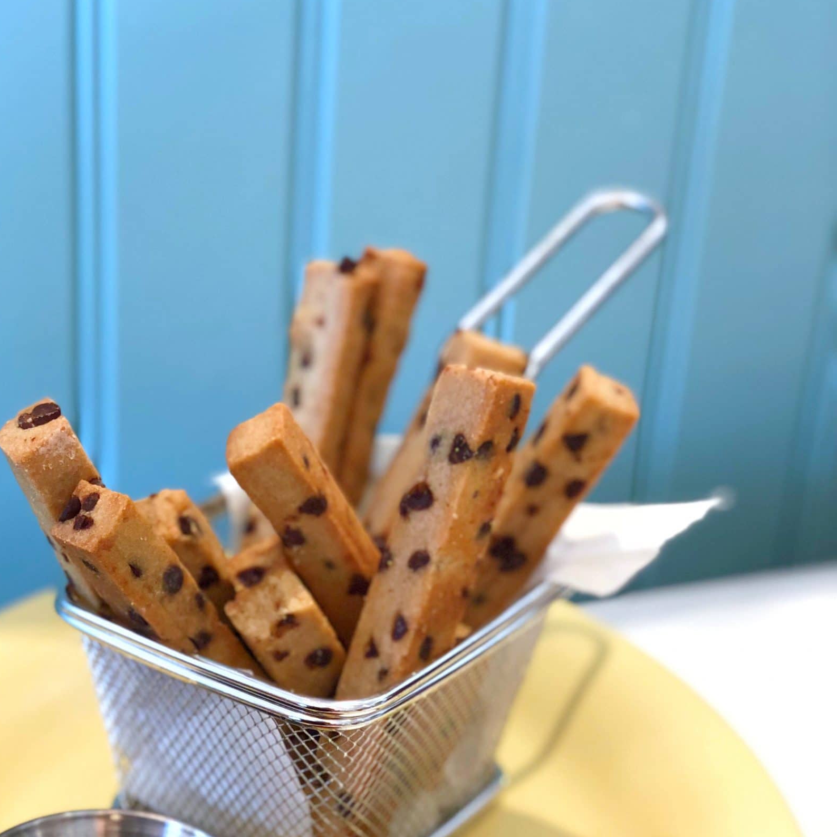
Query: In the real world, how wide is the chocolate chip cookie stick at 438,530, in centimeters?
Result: About 2.1 cm.
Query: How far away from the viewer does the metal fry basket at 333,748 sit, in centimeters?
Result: Roughly 45.9 cm.
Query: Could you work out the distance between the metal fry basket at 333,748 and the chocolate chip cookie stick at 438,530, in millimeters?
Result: Around 53 mm, point to point.
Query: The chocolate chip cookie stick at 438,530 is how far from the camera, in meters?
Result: I'd estimate 0.453 m.
